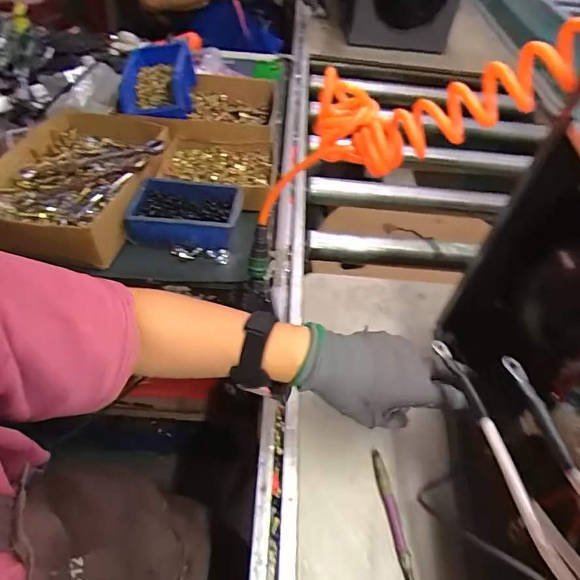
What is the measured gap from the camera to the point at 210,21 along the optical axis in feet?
3.591

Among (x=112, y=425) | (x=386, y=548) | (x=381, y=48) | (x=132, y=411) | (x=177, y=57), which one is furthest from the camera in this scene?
(x=381, y=48)

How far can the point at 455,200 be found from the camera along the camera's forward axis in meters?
0.777

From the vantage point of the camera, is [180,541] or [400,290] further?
[400,290]

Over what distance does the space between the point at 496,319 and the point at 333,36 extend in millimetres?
1006

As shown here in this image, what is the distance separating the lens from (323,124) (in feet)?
1.278

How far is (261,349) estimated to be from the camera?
356mm

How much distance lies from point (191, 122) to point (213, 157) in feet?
0.201

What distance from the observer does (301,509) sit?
15.71 inches

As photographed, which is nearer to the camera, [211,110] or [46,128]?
[46,128]

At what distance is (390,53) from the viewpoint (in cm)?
120.3

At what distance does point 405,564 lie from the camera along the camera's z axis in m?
0.367

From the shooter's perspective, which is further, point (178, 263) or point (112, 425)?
point (112, 425)

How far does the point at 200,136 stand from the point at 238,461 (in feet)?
2.613

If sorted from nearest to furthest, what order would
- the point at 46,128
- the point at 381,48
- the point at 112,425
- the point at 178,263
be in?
1. the point at 178,263
2. the point at 46,128
3. the point at 112,425
4. the point at 381,48

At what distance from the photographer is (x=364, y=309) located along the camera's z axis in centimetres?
56.8

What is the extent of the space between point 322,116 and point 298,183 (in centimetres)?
35.1

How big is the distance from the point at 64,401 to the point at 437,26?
1.259m

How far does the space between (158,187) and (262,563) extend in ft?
1.548

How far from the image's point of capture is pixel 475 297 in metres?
0.487

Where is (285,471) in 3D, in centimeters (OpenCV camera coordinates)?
(-0.4, 18.1, 41.6)

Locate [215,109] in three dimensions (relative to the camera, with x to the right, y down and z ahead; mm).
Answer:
(-136, -327, 756)

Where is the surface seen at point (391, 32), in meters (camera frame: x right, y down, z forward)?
(0.274, -0.695, 1.126)
